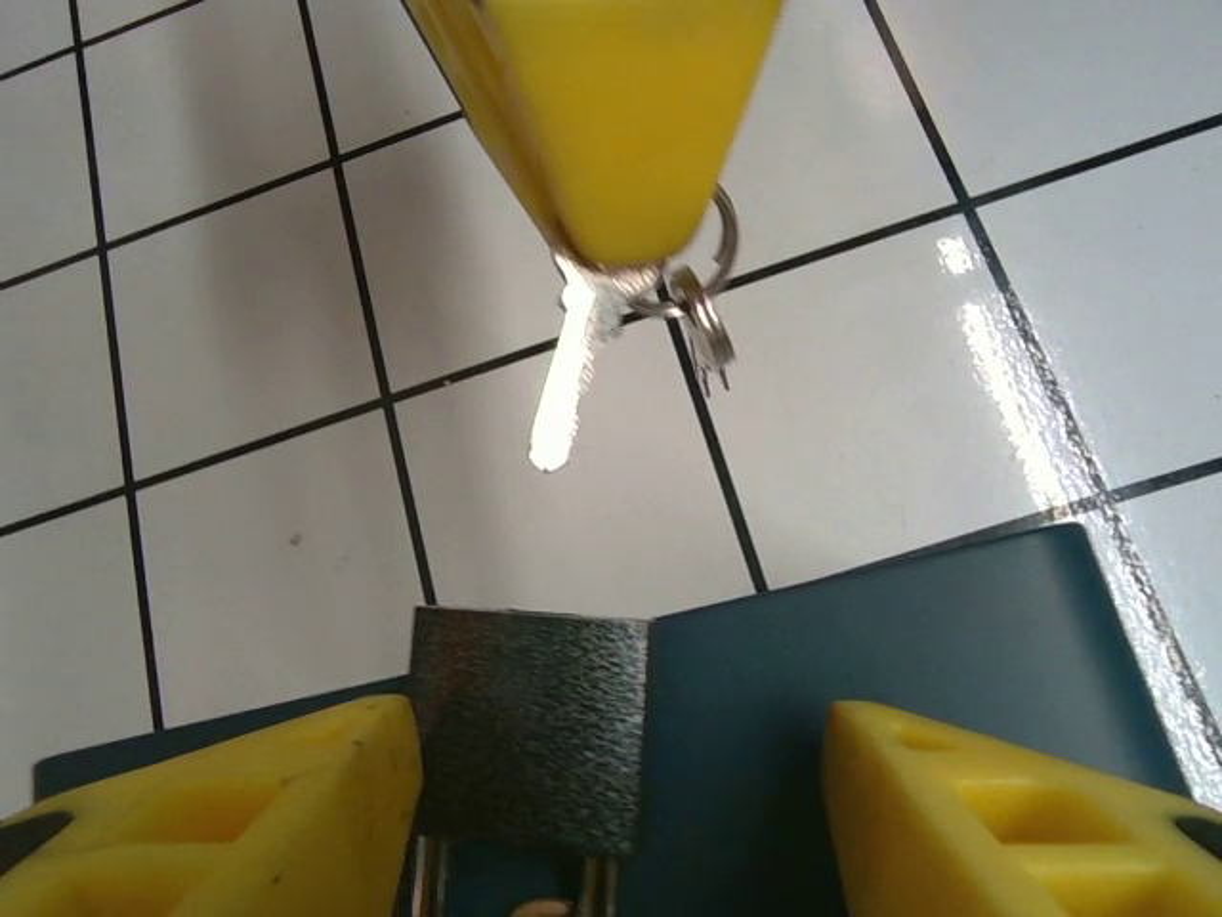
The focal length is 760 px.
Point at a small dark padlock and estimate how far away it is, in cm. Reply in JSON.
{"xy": [527, 698], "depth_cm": 9.2}
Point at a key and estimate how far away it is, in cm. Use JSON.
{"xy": [596, 297], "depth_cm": 10.3}
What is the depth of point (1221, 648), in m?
0.20
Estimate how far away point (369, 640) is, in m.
0.24
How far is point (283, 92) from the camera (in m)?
0.29
